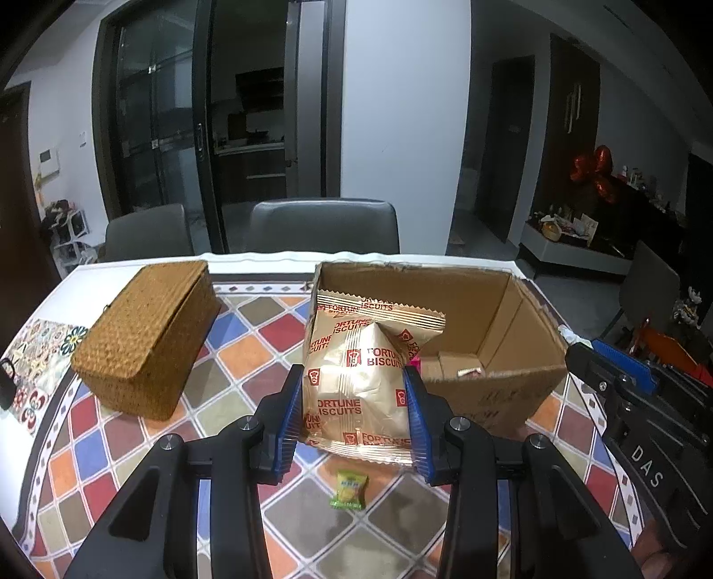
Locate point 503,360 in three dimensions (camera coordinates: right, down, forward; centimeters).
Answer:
(18.9, 7.3, 30.3)

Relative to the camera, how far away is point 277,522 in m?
0.197

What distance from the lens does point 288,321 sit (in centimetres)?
43.5

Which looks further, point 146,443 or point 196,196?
point 196,196

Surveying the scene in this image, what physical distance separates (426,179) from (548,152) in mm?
1529

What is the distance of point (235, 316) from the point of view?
439 mm

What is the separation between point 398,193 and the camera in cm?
125.8

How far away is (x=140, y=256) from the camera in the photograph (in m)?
0.664

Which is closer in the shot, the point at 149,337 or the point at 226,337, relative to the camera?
the point at 149,337

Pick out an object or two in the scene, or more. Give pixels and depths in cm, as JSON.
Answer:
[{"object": "open cardboard box", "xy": [490, 383], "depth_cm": 17.7}, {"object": "small green candy", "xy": [350, 490], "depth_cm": 22.1}, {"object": "closed woven basket", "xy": [147, 339], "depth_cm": 26.0}, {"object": "colourful diamond-patterned tablecloth", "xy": [250, 352], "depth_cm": 37.7}]

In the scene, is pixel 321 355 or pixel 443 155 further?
pixel 443 155

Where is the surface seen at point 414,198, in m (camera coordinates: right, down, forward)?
(0.303, -0.521, 1.275)

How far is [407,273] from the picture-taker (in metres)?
0.288

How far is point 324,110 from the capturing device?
1.028 metres

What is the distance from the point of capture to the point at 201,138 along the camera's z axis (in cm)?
109.1

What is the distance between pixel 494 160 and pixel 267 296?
320.4 centimetres

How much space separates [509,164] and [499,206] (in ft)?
1.661

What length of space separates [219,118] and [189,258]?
3.359 m
